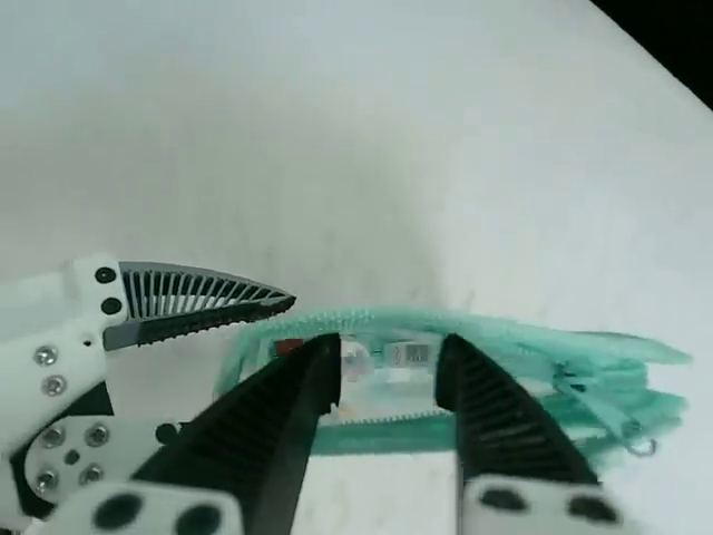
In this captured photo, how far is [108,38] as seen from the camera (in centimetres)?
32.9

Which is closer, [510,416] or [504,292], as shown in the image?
[510,416]

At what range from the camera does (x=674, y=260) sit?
0.353 m

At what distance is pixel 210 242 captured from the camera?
319mm

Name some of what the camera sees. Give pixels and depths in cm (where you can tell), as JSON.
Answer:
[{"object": "white table", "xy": [334, 134], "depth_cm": 33.7}, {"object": "clear plastic pouch", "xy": [558, 373]}]

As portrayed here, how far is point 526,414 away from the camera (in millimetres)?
100

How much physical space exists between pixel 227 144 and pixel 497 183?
183 mm

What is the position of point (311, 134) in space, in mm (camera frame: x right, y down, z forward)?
(-38, -89, 336)

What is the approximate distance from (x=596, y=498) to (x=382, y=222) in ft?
0.868

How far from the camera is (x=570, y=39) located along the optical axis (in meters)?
0.364

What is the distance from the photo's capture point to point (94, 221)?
31.3cm

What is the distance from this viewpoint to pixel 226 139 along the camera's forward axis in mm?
329

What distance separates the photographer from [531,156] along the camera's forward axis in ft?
1.151

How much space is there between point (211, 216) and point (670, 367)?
0.324 meters

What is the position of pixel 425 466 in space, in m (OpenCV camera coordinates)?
(0.036, 0.125, 0.318)

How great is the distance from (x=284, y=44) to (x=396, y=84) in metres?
0.080

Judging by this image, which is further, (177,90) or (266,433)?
(177,90)
